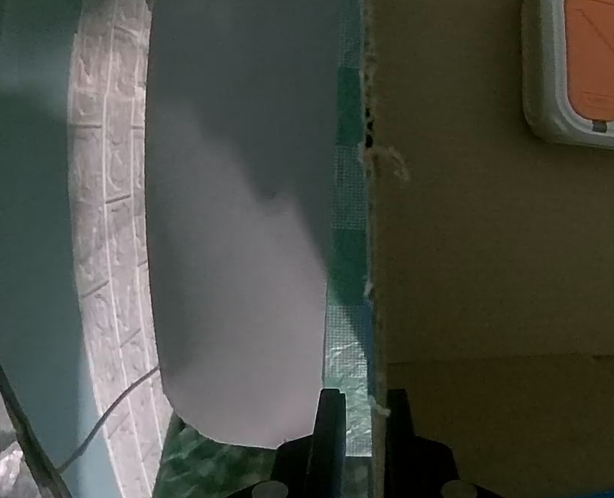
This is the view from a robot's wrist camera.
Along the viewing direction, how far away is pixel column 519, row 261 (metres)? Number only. 0.155
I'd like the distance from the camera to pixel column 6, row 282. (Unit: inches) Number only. 14.9
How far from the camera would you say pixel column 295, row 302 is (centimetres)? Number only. 17.3
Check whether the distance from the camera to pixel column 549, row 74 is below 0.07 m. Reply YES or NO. NO.
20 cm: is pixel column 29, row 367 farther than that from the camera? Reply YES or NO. YES.
